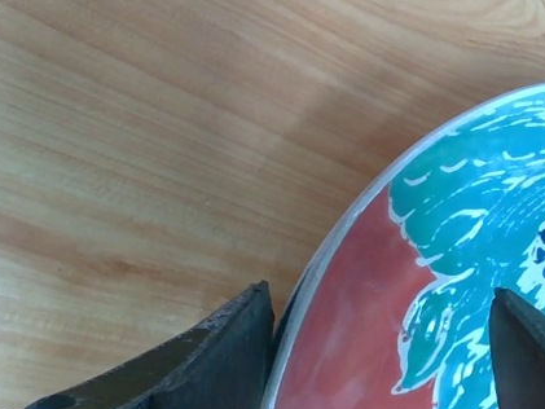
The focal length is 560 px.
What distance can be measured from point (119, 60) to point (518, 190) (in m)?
0.120

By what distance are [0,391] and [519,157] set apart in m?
0.155

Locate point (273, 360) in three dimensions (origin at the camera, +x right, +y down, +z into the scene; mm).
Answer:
(1, 38, 137)

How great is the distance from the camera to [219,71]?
158mm

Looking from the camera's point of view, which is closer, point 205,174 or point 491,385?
point 205,174

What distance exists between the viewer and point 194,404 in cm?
8.4

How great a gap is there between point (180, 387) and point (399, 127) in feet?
0.397

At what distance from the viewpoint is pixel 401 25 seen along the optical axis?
174mm

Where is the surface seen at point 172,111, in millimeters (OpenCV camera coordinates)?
(-25, -24, 155)

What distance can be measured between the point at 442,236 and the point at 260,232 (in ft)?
0.178

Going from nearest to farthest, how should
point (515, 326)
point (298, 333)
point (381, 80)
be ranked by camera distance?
point (515, 326) < point (298, 333) < point (381, 80)

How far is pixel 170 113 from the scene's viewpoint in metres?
0.155

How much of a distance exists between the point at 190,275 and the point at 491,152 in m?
0.093

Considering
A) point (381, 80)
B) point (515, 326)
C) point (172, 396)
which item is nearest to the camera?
point (172, 396)

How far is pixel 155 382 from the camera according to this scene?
8.8 cm

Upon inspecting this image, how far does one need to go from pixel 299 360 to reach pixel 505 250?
7.9 centimetres

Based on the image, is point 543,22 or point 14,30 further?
point 543,22

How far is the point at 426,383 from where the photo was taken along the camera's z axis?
17.5 centimetres

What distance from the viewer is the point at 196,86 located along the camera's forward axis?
15.6 centimetres

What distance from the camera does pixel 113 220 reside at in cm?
15.4

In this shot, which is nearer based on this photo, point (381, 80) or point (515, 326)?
point (515, 326)

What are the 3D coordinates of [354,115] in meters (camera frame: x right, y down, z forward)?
(0.025, -0.027, 0.173)

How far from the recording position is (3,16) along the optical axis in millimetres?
141
